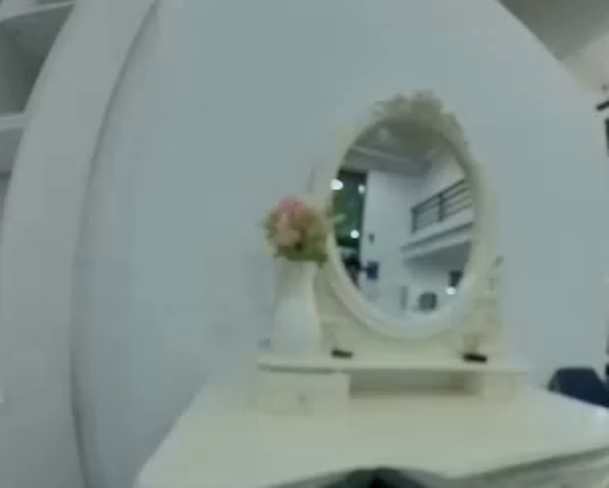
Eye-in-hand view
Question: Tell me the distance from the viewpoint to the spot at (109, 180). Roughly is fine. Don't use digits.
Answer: seven hundred sixty-one millimetres

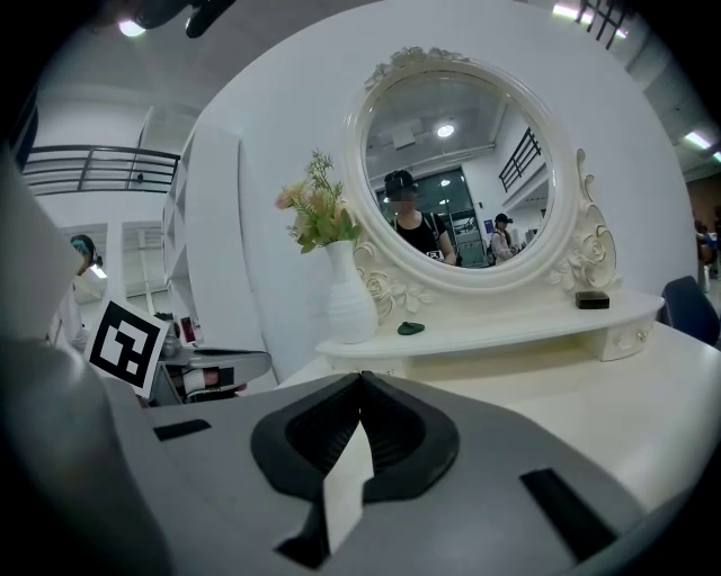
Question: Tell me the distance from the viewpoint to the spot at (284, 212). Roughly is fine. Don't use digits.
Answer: five hundred forty-nine millimetres

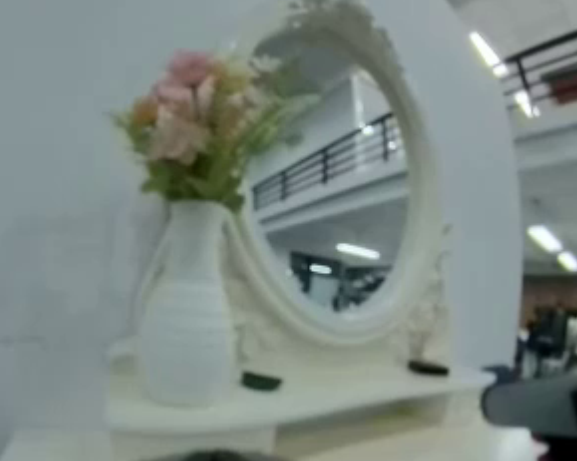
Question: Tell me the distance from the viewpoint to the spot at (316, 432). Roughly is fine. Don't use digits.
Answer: four hundred ten millimetres

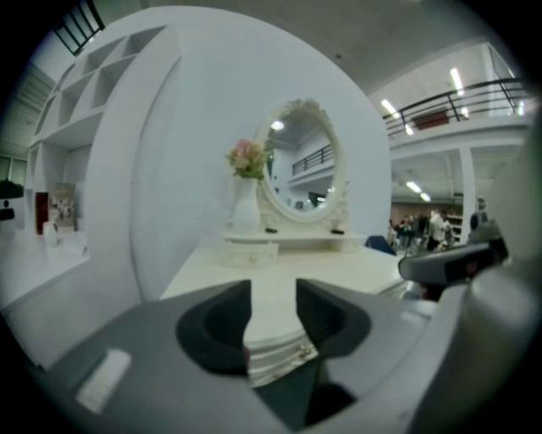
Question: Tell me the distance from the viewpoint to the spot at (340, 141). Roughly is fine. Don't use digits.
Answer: six hundred forty-eight millimetres

